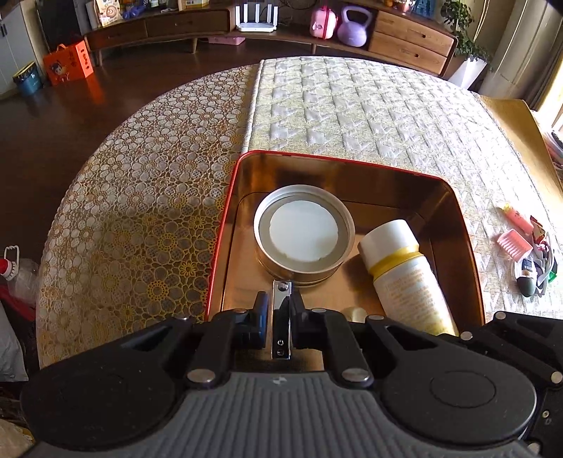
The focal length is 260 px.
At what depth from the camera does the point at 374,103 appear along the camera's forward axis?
0.35m

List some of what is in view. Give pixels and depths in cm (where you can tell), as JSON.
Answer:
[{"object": "slim shiny metal clip", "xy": [282, 317], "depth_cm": 12.4}, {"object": "white bottle", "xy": [408, 278], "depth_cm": 16.2}, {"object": "round metal lid", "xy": [303, 231], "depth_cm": 19.8}, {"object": "red tin", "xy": [338, 160], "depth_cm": 19.5}, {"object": "pink comb", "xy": [516, 243]}]

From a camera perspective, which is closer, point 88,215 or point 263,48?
point 88,215

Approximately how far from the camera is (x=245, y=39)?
5.013 feet

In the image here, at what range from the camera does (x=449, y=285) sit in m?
0.18

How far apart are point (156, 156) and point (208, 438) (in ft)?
0.98

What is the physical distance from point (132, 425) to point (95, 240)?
23.7cm

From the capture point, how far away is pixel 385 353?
0.07 meters

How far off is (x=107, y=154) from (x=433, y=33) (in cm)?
170.4

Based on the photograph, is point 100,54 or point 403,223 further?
point 100,54

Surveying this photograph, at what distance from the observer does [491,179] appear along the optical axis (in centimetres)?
29.7

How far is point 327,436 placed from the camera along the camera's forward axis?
1.61 inches

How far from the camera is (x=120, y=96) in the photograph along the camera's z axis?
116.4 centimetres

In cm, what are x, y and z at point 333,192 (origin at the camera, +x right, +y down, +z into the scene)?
(4.9, -3.7, 22.8)

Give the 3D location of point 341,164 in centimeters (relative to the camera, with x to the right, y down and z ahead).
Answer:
(4.9, -5.5, 19.7)

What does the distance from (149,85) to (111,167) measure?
52.56 inches

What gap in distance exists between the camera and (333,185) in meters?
0.22

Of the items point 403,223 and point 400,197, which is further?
point 400,197
